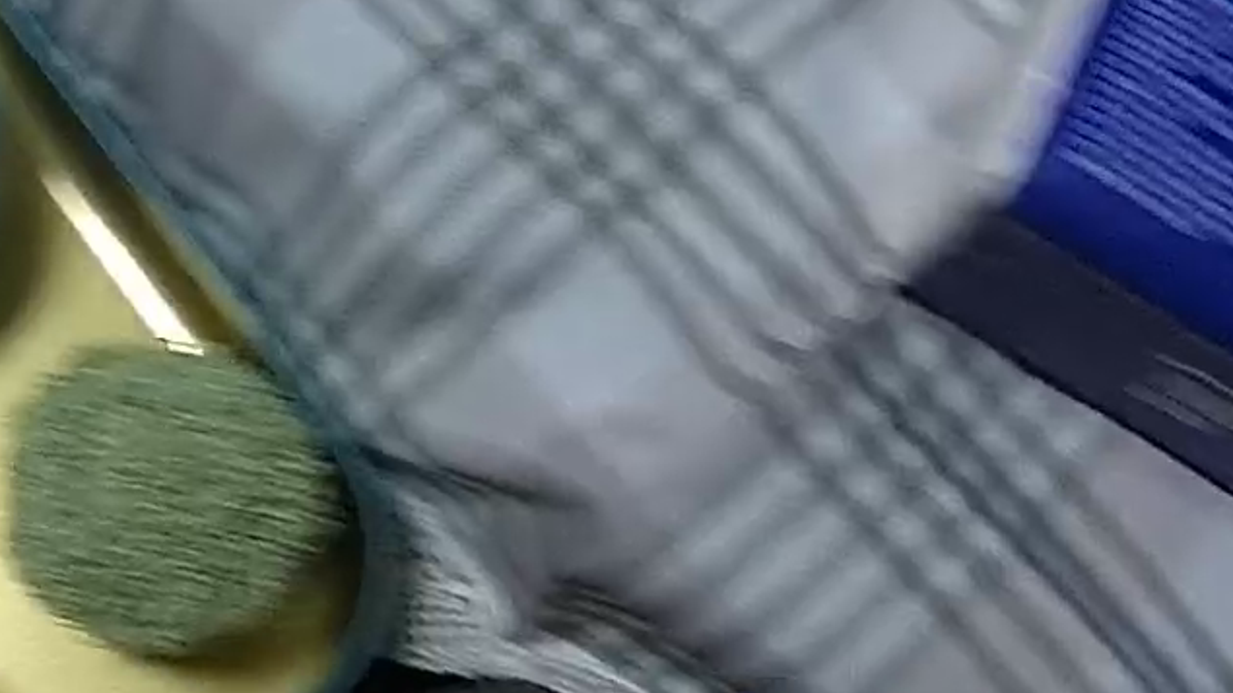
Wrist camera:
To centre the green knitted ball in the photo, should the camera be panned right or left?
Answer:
Left.
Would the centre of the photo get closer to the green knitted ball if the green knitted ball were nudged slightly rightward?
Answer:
Yes.
